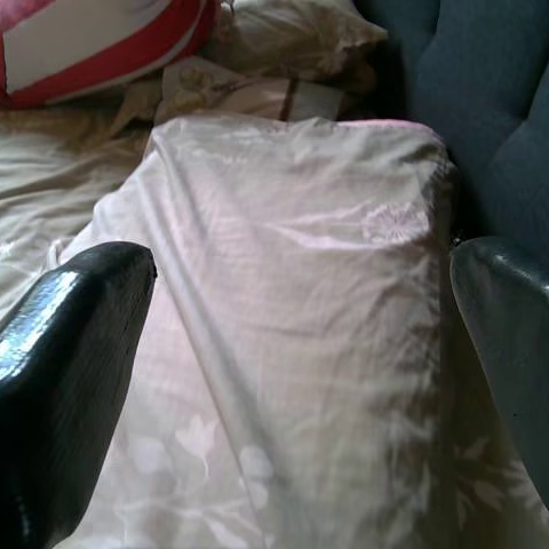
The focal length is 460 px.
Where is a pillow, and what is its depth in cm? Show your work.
Location: (292, 39)
Endpoints: (211, 40), (382, 40)
Apparent span = 382 - 211 = 171 px
True span: about 26.1 cm
Depth = focal length * true span / apparent span = 460 * 26.1 / 171 = 70.2 cm
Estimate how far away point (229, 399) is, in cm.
27.5
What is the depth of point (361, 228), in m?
0.40
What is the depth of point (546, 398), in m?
0.07
